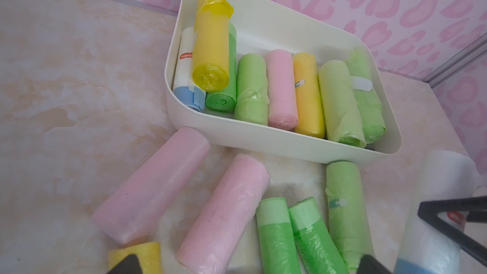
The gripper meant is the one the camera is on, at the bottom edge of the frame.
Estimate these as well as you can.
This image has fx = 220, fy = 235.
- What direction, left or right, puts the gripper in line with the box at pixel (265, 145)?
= right
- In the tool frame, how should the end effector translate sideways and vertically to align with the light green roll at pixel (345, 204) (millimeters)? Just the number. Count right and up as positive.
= (131, -120)
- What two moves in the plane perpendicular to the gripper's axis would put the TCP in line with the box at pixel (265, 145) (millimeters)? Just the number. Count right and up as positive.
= (22, -53)
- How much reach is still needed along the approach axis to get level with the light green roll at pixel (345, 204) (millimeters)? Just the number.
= 169
